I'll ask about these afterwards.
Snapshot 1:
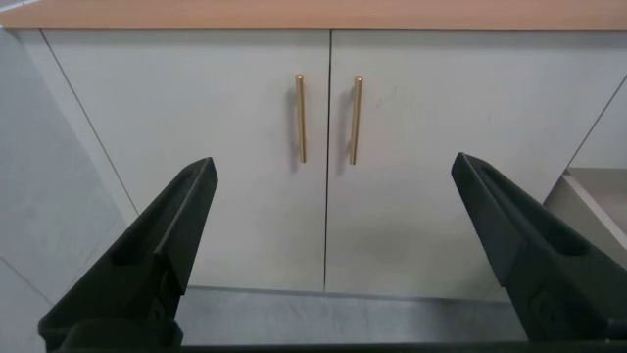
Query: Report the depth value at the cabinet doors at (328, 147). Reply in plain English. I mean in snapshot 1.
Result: I'd estimate 52.7 centimeters.
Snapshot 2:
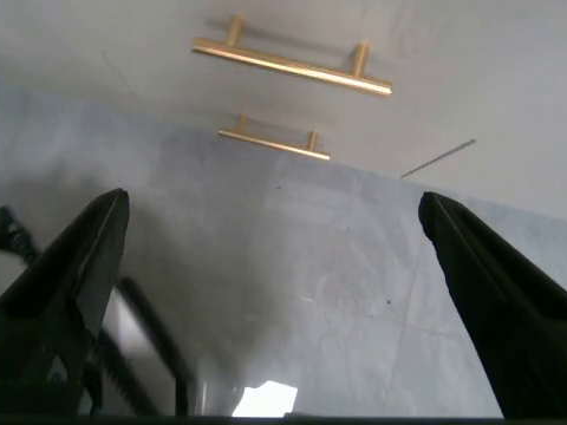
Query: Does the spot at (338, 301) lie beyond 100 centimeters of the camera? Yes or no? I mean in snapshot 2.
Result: No.
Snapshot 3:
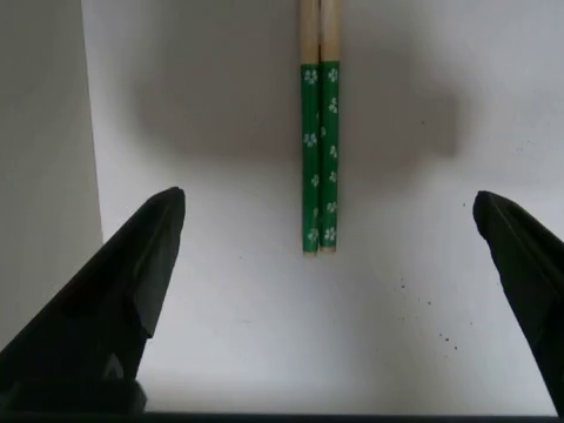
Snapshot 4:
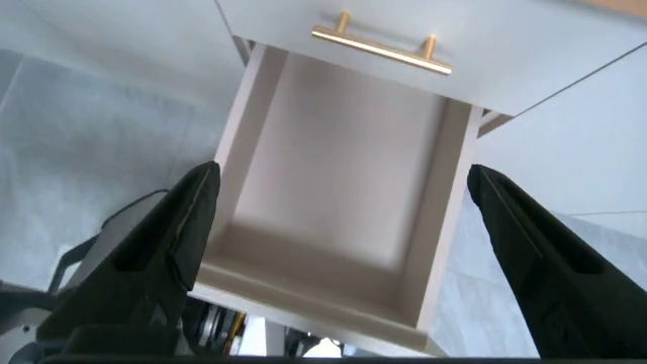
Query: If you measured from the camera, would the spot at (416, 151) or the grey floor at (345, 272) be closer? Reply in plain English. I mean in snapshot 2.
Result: The nearer one is the spot at (416, 151).
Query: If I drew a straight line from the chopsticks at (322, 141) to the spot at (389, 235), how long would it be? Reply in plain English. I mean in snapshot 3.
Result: Straight line: 4.7 centimeters.
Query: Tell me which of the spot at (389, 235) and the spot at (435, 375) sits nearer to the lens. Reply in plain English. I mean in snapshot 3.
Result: The spot at (389, 235) sits closer.
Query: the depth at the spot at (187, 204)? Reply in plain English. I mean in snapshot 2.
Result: It's 67.3 centimeters away.
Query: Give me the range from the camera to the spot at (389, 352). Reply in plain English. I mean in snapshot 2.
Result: Around 65.7 centimeters.
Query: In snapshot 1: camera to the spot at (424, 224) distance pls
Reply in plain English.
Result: Looks like 64.8 centimeters.
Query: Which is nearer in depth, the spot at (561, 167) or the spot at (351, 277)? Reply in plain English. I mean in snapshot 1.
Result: I'd say the spot at (561, 167).
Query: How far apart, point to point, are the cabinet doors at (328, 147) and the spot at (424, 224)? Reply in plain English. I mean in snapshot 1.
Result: approx 27.6 centimeters
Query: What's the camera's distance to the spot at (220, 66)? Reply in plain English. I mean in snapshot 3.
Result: 13.7 centimeters.
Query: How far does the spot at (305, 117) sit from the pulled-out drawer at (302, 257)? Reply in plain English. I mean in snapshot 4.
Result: It's about 25.3 centimeters.
